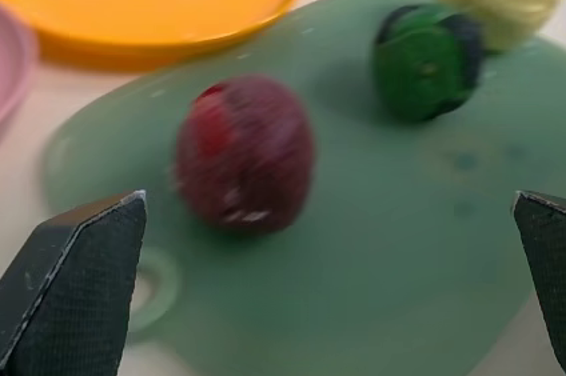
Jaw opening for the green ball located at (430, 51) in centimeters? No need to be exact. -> ~5 centimeters
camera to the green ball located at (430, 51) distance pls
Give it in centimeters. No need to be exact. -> ~24 centimeters
